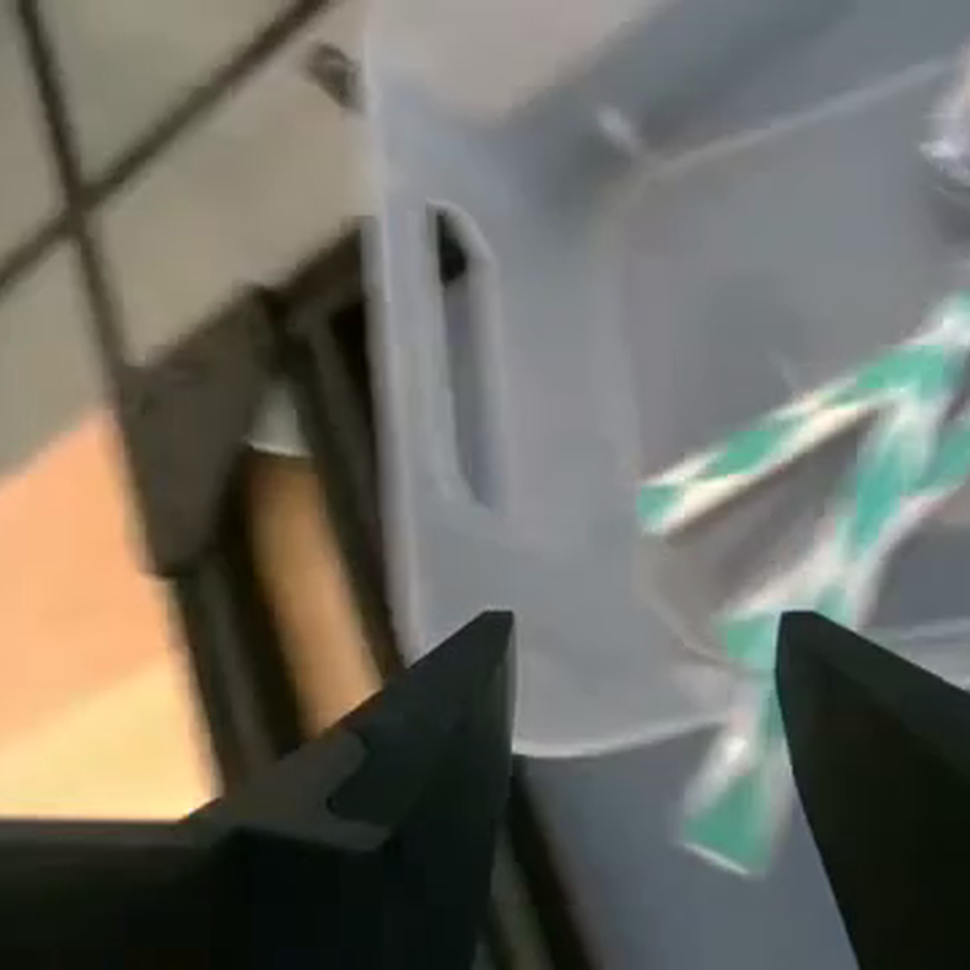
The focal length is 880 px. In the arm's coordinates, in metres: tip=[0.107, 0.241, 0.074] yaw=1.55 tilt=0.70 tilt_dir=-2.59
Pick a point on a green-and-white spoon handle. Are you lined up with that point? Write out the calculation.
Green-and-white spoon handle: at (731, 782)
Going straight down, the gripper lands at: (775, 662)
Gap right in the picture ≈ -0.010 m
Gap up in the picture ≈ -0.024 m
Picture right, in the arm's axes = (cos(yaw), sin(yaw)) = (cos(1.55), sin(1.55)) = (0.021, 1.000)
Picture up, in the arm's axes = (-sin(yaw), cos(yaw)) = (-1.000, 0.021)
Move = gap right · picture right + gap up · picture up = -0.010 · (0.021, 1.000) + (-0.024) · (-1.000, 0.021) = (0.024, -0.011) m
Goal = tip + move = (0.107, 0.241) + (0.024, -0.011) = (0.131, 0.230) m
Distance to move = √(0.024² + (-0.011)²) = 0.026 m
Lined up (within 0.02 m)? 0.026 ≥ 0.02, so no
